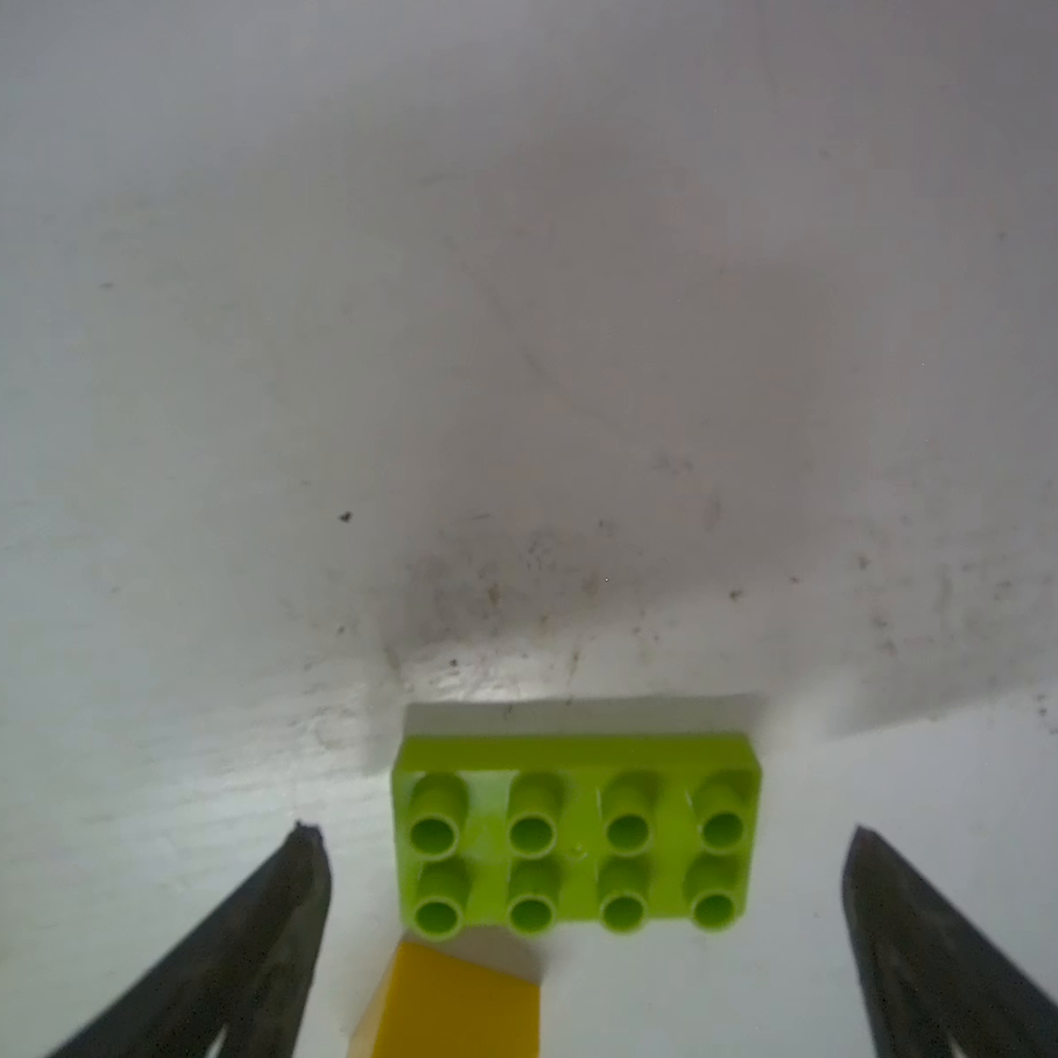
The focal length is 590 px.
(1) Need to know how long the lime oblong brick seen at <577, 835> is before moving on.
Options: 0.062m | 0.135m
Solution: 0.062m
